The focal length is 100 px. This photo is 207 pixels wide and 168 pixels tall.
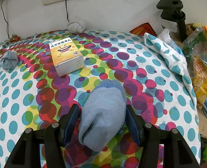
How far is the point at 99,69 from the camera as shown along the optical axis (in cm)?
17.3

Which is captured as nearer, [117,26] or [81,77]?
[81,77]

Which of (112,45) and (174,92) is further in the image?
(112,45)

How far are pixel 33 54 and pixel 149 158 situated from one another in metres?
0.301

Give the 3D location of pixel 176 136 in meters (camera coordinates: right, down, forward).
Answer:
(0.060, 0.043, 0.054)

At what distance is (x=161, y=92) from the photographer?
0.147 metres

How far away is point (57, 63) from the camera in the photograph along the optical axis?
13.8cm

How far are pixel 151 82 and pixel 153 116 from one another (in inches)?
2.55

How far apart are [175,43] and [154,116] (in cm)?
21.5

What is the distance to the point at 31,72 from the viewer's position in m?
0.165

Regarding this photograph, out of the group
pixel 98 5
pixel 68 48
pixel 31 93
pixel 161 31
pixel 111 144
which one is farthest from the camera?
pixel 161 31

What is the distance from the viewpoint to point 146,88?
0.150 metres

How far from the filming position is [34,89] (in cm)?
13.9

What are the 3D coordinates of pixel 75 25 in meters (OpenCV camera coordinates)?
(-0.082, -0.171, 0.236)

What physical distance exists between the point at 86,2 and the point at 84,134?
323 millimetres

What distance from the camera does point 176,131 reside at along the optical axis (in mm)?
59

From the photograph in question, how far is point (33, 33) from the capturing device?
0.287 m

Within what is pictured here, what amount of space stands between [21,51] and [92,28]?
253 millimetres

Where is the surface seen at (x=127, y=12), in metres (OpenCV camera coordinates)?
(0.076, -0.220, 0.229)

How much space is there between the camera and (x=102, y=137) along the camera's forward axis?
0.073 metres

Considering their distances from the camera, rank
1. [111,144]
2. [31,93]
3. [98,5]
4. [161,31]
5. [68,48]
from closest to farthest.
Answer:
[111,144] → [31,93] → [68,48] → [98,5] → [161,31]

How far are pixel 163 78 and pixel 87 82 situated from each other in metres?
0.145

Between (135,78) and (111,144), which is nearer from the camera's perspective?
(111,144)
